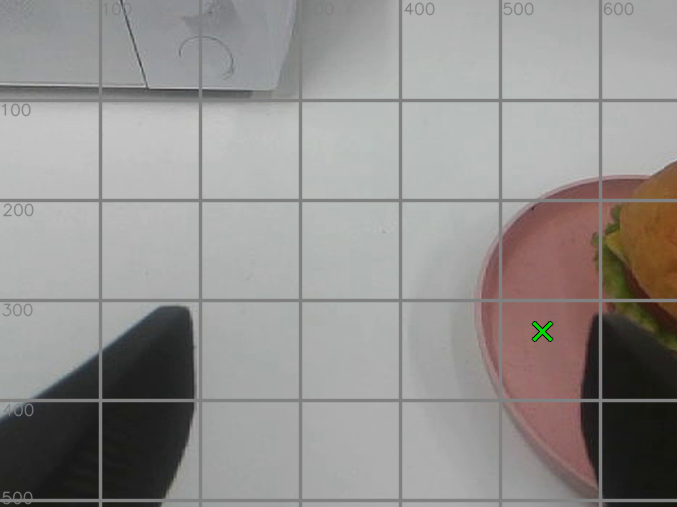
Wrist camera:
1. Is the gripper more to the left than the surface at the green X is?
yes
